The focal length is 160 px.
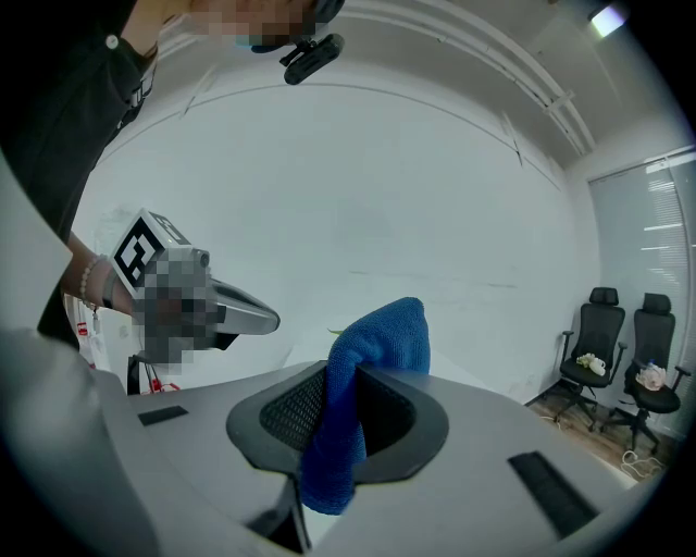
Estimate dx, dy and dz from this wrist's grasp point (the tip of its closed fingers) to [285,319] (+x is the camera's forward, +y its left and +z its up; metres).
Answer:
(0.491, 0.229, -0.107)

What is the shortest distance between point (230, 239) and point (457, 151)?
3.812ft

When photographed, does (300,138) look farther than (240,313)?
Yes

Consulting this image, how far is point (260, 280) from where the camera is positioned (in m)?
0.587

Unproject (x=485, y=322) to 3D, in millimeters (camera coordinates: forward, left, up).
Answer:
(656, -683, -223)

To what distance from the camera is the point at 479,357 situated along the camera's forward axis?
0.657 m

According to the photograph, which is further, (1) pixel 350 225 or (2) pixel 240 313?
(1) pixel 350 225

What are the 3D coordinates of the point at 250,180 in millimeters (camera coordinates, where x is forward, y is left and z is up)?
(568, 401, 405)

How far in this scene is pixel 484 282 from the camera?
25.68 inches

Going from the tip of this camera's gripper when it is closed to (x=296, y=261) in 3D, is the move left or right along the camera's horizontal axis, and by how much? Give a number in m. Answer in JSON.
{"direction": "left", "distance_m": 0.182}

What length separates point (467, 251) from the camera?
2.112ft

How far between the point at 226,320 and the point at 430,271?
67.9cm

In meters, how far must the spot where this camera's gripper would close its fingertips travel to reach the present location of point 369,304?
0.522

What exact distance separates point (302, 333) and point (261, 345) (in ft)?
0.606

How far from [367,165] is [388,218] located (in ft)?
0.799

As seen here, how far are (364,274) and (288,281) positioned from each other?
0.287m

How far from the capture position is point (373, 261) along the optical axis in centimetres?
61.5

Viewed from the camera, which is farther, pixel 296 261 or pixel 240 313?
pixel 296 261

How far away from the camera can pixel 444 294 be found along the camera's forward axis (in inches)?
25.12

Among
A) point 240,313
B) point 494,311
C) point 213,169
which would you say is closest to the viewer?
point 240,313

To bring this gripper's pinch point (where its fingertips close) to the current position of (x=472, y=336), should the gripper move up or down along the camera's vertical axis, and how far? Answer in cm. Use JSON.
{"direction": "down", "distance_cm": 23.1}

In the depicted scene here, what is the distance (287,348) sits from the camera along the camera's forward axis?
0.603 m

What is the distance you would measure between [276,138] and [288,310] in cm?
74.7

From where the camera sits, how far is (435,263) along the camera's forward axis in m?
0.634

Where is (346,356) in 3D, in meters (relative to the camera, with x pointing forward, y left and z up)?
(0.086, 0.000, -0.044)

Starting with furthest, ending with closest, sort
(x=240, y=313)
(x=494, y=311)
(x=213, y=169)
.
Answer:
(x=494, y=311), (x=213, y=169), (x=240, y=313)

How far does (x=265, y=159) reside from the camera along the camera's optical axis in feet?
1.865
